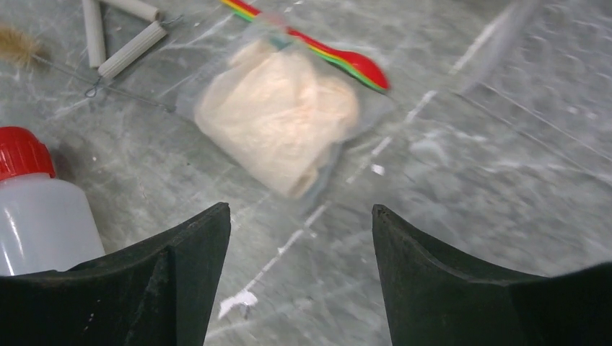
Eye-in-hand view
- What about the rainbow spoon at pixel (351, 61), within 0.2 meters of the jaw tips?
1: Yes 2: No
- 1
